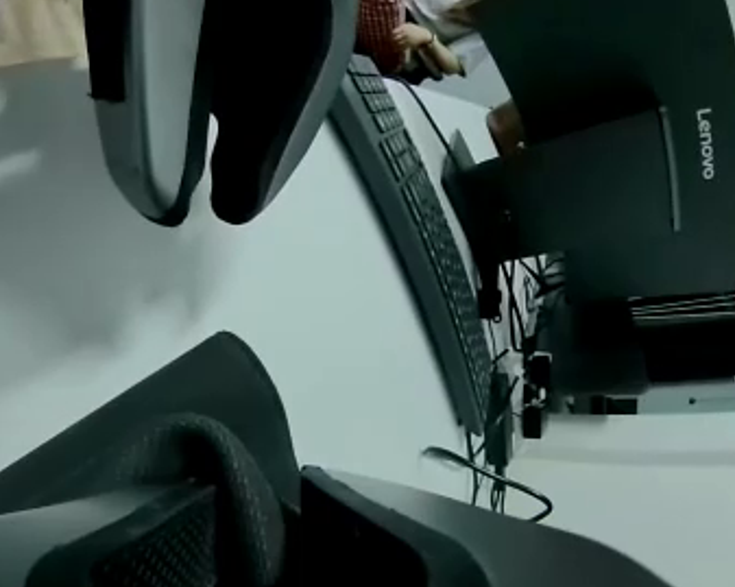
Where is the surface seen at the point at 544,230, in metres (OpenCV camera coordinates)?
(0.266, -0.093, 0.500)

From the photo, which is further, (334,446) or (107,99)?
(334,446)

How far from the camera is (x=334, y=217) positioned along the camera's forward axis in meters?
0.247

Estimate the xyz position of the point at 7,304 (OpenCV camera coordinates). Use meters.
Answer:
(-0.127, 0.002, 0.073)

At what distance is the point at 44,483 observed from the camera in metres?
0.077

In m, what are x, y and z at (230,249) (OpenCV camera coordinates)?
(-0.072, -0.024, 0.165)

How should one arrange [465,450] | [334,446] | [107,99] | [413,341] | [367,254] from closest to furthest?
[107,99] < [334,446] < [367,254] < [413,341] < [465,450]

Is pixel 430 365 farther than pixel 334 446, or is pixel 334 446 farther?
pixel 430 365

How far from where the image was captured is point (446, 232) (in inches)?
14.78

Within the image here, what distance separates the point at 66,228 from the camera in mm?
95

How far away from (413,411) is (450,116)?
0.526m

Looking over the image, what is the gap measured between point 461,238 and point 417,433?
10.77 inches

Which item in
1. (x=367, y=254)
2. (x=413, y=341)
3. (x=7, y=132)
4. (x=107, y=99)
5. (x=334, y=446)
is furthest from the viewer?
(x=413, y=341)

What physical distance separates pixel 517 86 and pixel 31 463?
0.595m

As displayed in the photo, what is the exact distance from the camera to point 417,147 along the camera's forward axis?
41.4 centimetres

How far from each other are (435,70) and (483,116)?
0.214 m

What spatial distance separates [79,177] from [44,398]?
0.316 ft

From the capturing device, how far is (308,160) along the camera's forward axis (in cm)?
23.5

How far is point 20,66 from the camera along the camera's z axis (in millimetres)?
80

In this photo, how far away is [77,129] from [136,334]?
0.102 metres

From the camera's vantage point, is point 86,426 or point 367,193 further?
point 367,193

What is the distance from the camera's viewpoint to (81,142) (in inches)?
4.11

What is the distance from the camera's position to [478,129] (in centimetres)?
77.3
